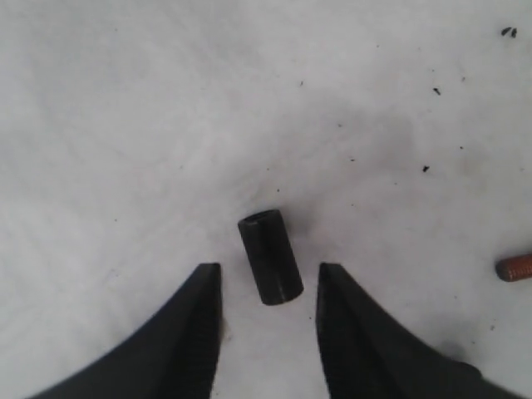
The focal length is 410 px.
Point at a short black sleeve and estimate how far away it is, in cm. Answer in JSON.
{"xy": [271, 257], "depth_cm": 16.2}
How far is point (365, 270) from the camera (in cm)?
18.2
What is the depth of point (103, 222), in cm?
16.6
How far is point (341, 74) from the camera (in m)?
0.174
